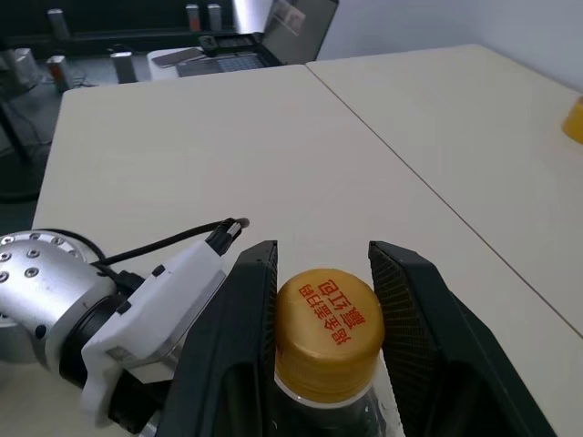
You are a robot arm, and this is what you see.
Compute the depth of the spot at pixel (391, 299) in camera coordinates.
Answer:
8.4 centimeters.
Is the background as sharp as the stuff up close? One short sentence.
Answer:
No, the background is a bit blurry compared with the nearby objects.
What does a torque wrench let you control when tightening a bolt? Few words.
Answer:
The tightening torque applied
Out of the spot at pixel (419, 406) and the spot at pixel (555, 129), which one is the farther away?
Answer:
The spot at pixel (555, 129).
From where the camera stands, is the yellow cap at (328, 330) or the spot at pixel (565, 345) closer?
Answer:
The yellow cap at (328, 330).
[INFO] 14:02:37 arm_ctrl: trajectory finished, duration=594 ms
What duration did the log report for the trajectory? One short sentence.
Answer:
The log reported a duration of 594 ms.
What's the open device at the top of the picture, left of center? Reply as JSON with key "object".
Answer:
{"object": "laptop"}
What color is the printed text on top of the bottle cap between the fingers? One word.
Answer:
Red
